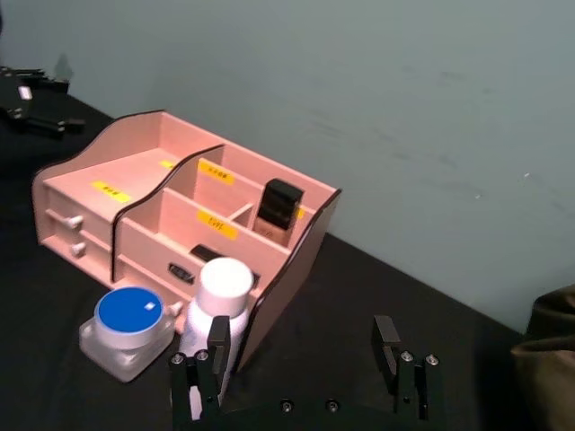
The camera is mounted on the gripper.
proximity winner pixel (138, 352) vs pixel (508, 70) ... Pixel (138, 352).
pixel (340, 202) behind pixel (517, 391) (depth) ... 0.175 meters.
pixel (321, 162) camera range ... 0.583 meters.
